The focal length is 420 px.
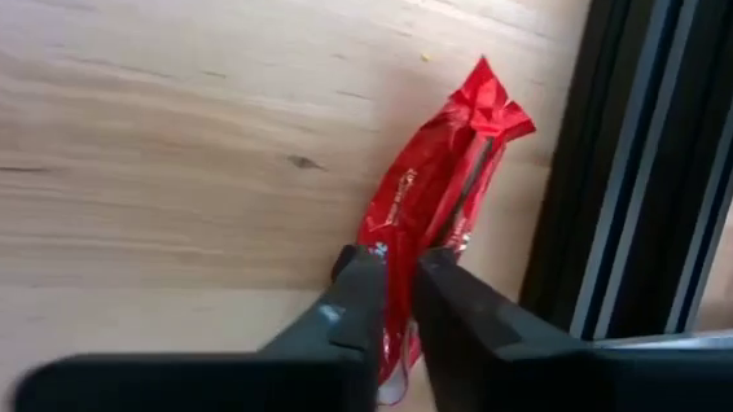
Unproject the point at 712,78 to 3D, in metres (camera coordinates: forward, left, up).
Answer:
(0.142, -0.118, 0.043)

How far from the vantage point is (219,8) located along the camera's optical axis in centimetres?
9.0

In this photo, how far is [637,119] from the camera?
0.129 metres

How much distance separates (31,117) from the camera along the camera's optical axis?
81 millimetres

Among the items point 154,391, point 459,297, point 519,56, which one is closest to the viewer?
point 154,391

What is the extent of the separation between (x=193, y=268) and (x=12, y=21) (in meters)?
0.060

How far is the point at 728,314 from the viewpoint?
0.181 metres

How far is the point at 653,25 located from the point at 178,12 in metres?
0.130

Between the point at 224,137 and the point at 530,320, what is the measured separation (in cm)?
7.3

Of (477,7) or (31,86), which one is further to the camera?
(477,7)

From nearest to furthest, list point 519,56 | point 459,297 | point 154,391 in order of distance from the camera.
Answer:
1. point 154,391
2. point 459,297
3. point 519,56

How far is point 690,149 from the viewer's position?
0.474 ft

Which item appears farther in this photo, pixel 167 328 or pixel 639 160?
pixel 639 160

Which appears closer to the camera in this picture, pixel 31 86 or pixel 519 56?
pixel 31 86

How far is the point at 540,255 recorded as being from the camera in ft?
0.460

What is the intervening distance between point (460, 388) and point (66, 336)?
0.275 feet

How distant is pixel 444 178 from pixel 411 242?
1.9cm

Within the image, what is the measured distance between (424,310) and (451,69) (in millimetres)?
65

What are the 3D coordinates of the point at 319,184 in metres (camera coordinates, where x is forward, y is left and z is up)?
(0.108, 0.012, 0.005)

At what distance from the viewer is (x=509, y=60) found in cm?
12.2

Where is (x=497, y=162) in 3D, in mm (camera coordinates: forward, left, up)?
(119, -37, 12)

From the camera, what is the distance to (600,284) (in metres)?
0.139

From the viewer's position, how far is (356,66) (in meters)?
0.105
